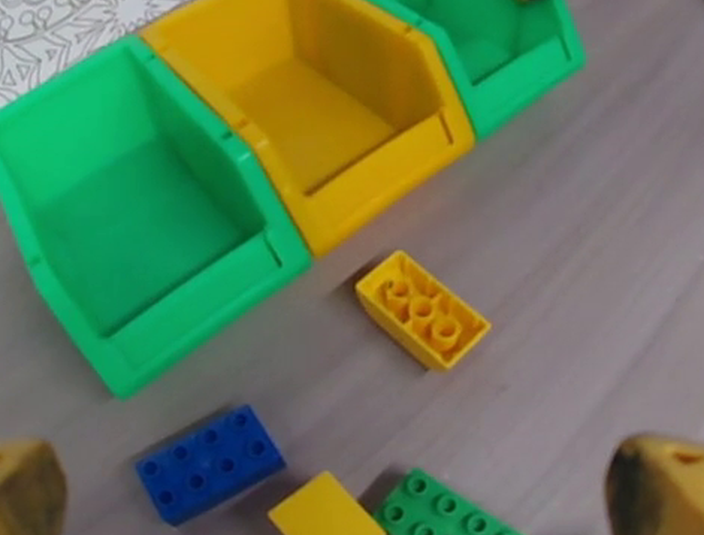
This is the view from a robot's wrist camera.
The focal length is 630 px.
Tell me the distance between the camera and the spot at (248, 284). Report lengths in m. About 0.301 metres
Camera-wise, the spot at (165, 272) or the spot at (482, 446), which is closer? The spot at (482, 446)
What distance separates the spot at (374, 449) from the camera? Report lengths in m. About 0.291 metres
I'd like the distance from the camera to the spot at (674, 239). Report lengths in m. About 0.344 metres
For this image, determine the depth of the spot at (223, 187). Report lengths in m. About 0.328 metres
